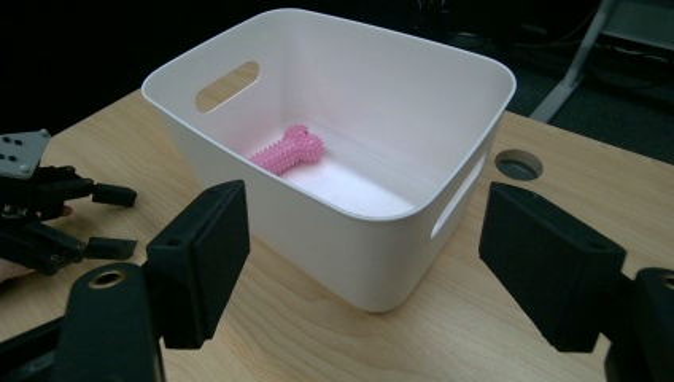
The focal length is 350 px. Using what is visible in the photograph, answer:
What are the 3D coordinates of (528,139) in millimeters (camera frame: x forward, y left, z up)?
(407, -227, 61)

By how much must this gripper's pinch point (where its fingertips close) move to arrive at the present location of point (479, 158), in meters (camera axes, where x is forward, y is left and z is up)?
(0.121, -0.088, 0.028)

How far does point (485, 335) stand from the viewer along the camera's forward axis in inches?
10.65

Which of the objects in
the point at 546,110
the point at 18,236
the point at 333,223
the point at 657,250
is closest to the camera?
the point at 333,223

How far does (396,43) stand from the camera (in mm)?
302

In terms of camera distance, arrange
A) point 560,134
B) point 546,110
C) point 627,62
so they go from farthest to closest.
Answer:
point 627,62
point 546,110
point 560,134

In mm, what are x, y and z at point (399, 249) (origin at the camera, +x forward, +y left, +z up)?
(198, -36, -33)

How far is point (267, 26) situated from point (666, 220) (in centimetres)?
43.1

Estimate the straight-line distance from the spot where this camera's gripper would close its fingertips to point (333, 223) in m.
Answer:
0.08

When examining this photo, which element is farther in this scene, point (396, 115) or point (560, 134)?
point (560, 134)

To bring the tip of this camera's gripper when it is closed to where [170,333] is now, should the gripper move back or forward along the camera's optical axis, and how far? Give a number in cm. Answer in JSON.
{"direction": "back", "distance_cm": 4.4}

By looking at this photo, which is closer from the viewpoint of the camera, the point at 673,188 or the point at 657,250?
the point at 657,250

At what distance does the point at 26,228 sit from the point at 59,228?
0.10 meters

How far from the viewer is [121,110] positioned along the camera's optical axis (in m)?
0.52

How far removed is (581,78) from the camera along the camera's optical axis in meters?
1.48

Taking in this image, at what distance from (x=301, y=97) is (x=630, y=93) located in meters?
1.67

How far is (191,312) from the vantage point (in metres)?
0.07

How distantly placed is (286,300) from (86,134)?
40.8cm

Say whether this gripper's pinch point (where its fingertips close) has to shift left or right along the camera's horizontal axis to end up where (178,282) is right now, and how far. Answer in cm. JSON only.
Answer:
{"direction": "left", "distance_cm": 3.9}

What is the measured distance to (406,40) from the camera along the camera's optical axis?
11.58 inches

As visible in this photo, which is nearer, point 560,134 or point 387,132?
point 387,132

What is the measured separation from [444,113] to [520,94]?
4.685 feet

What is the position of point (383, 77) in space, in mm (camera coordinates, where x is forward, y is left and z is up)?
(333, -46, 109)

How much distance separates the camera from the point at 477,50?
69.34 inches

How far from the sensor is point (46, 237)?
0.975 feet

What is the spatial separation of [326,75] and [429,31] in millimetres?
1608

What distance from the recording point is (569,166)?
37.5 centimetres
